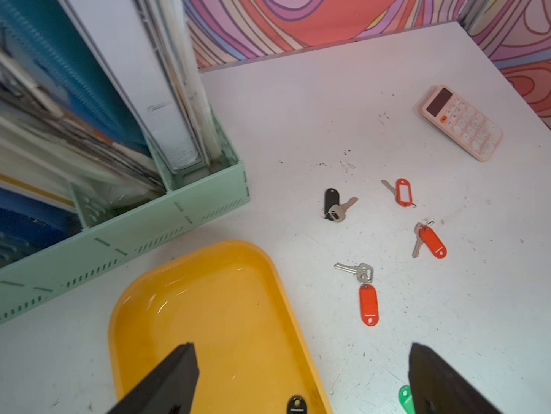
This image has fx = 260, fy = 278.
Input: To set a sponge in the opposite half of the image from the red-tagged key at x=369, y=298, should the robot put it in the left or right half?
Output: Left
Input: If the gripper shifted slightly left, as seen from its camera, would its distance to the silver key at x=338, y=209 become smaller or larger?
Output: Larger
